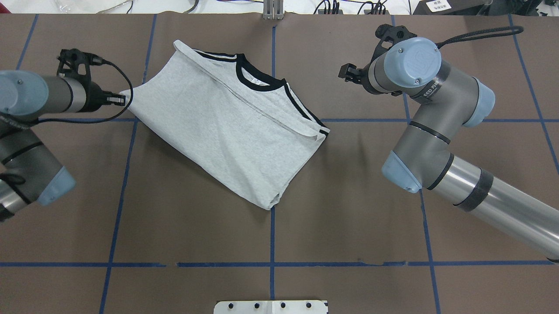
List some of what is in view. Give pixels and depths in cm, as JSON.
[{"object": "aluminium frame post", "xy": [273, 9], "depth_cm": 99.1}]
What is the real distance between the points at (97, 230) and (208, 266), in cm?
30.5
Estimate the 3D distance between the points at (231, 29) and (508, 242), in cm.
101.8
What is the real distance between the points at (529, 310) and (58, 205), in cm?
120.3
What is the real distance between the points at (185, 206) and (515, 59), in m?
1.115
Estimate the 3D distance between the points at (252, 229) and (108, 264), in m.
0.363
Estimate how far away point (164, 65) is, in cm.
94.7
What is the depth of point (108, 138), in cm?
86.9
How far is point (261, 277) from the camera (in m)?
0.745
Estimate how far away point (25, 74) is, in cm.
52.0
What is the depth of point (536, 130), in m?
0.896
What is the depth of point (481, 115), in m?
0.508
